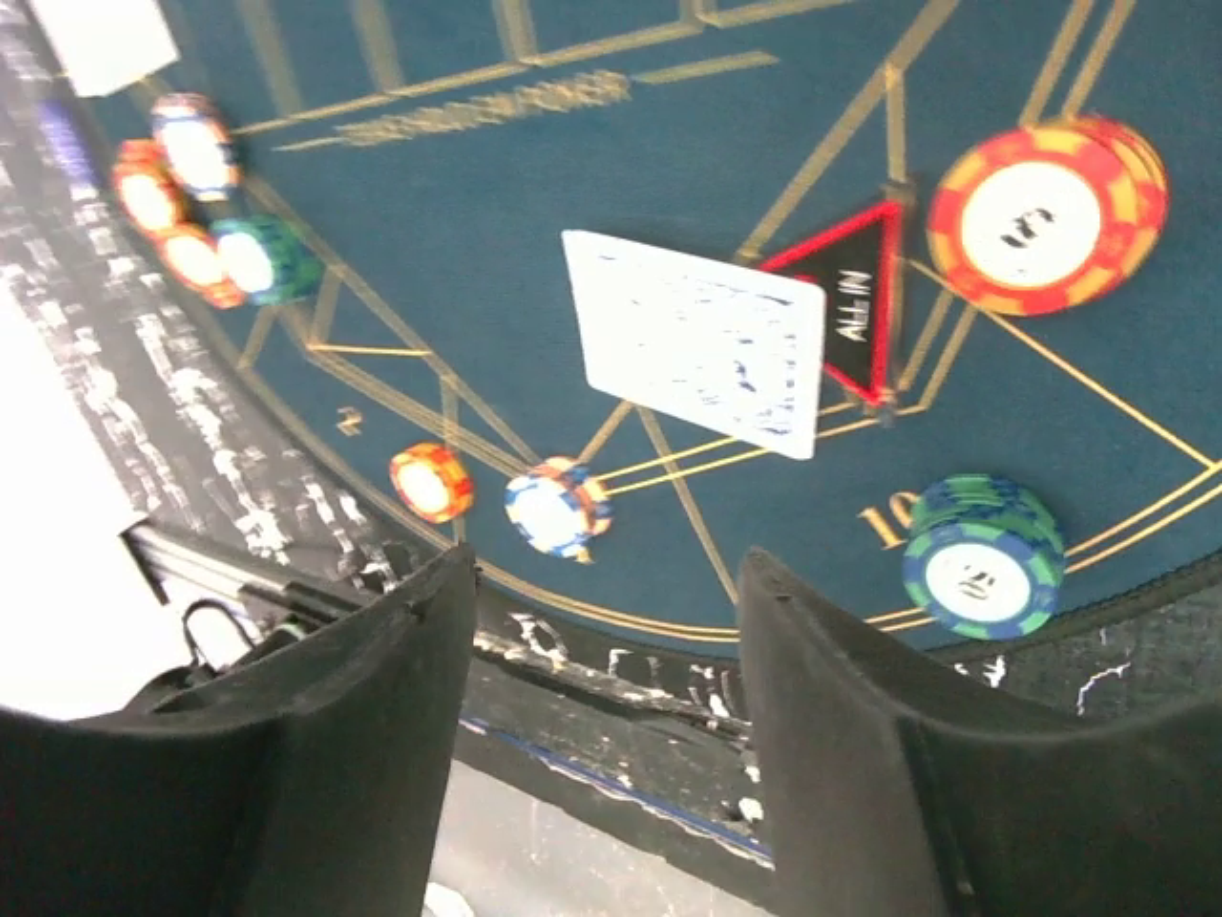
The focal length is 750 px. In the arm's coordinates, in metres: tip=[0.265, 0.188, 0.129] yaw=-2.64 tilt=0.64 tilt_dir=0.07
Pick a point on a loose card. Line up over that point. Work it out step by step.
Loose card: at (697, 341)
Spot straight below the gripper: (810, 358)
Offset right in the image ≈ -0.038 m
Offset up in the image ≈ -0.005 m (measured parallel to the ground, though from here the point appears above the landing spot)
Image right, in the arm's axes = (cos(yaw), sin(yaw)) = (cos(-2.64), sin(-2.64)) = (-0.877, -0.481)
Image up, in the arm's axes = (-sin(yaw), cos(yaw)) = (0.481, -0.877)
Move = offset right · image right + offset up · image up = -0.038 · (-0.877, -0.481) + (-0.005) · (0.481, -0.877) = (0.031, 0.023) m
Target = tip + move = (0.265, 0.188) + (0.031, 0.023) = (0.296, 0.211) m
Distance to move = √(0.031² + 0.023²) = 0.039 m
Lined up already (within 0.02 m)? 0.039 ≥ 0.02, so no
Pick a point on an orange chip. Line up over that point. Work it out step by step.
Orange chip: at (1041, 211)
Spot straight below the gripper: (810, 358)
Offset right in the image ≈ 0.050 m
Offset up in the image ≈ 0.056 m
Image right, in the arm's axes = (cos(yaw), sin(yaw)) = (cos(-2.64), sin(-2.64)) = (-0.877, -0.481)
Image up, in the arm's axes = (-sin(yaw), cos(yaw)) = (0.481, -0.877)
Move = offset right · image right + offset up · image up = 0.050 · (-0.877, -0.481) + 0.056 · (0.481, -0.877) = (-0.017, -0.073) m
Target = tip + move = (0.265, 0.188) + (-0.017, -0.073) = (0.248, 0.115) m
Distance to move = √((-0.017)² + (-0.073)²) = 0.075 m
Lined up already (within 0.02 m)? 0.075 ≥ 0.02, so no
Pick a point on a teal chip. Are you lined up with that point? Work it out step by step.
Teal chip: at (984, 554)
Spot straight below the gripper: (810, 358)
Offset right in the image ≈ 0.062 m
Offset up in the image ≈ -0.034 m
Image right, in the arm's axes = (cos(yaw), sin(yaw)) = (cos(-2.64), sin(-2.64)) = (-0.877, -0.481)
Image up, in the arm's axes = (-sin(yaw), cos(yaw)) = (0.481, -0.877)
Move = offset right · image right + offset up · image up = 0.062 · (-0.877, -0.481) + (-0.034) · (0.481, -0.877) = (-0.071, 0.000) m
Target = tip + move = (0.265, 0.188) + (-0.071, 0.000) = (0.194, 0.188) m
Distance to move = √((-0.071)² + 0.000²) = 0.071 m
Lined up (within 0.02 m)? 0.071 ≥ 0.02, so no
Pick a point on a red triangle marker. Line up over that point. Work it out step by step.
Red triangle marker: at (854, 306)
Spot straight below the gripper: (810, 358)
Offset right in the image ≈ 0.011 m
Offset up in the image ≈ 0.019 m
Image right, in the arm's axes = (cos(yaw), sin(yaw)) = (cos(-2.64), sin(-2.64)) = (-0.877, -0.481)
Image up, in the arm's axes = (-sin(yaw), cos(yaw)) = (0.481, -0.877)
Move = offset right · image right + offset up · image up = 0.011 · (-0.877, -0.481) + 0.019 · (0.481, -0.877) = (-0.001, -0.022) m
Target = tip + move = (0.265, 0.188) + (-0.001, -0.022) = (0.264, 0.166) m
Distance to move = √((-0.001)² + (-0.022)²) = 0.022 m
Lined up already (within 0.02 m)? 0.022 ≥ 0.02, so no
